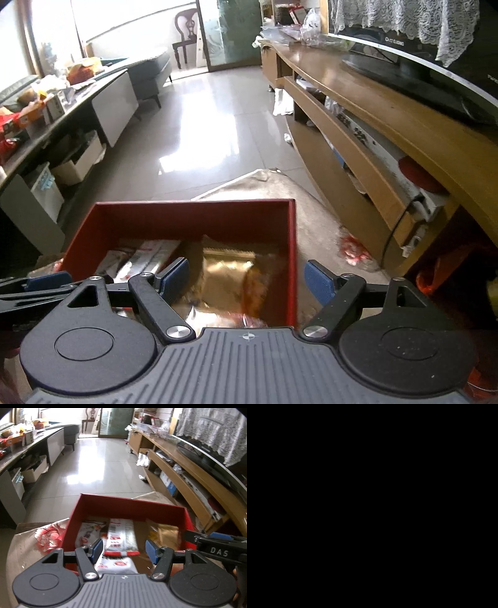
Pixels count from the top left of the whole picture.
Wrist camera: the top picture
the gold foil packet at pixel (227, 273) z distance from camera ... 209 millimetres.
the spot at pixel (140, 27) z distance from camera ... 2338 millimetres.
the spot at pixel (174, 212) z distance from camera ... 272 millimetres.
the spot at pixel (304, 228) z distance from camera ... 298 millimetres.
the spot at pixel (186, 31) z distance from camera ... 2577 millimetres.
